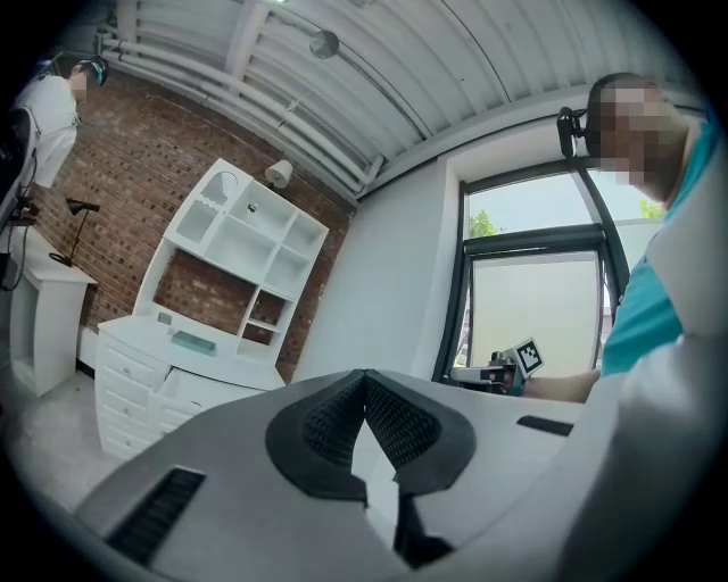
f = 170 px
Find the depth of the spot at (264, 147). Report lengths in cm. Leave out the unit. 125.2
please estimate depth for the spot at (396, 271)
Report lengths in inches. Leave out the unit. 42.3
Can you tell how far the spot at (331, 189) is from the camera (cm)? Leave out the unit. 175.7
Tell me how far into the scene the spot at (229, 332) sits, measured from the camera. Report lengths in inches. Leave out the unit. 44.9
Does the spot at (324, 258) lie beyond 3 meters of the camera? no
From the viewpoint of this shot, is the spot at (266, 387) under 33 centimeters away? no
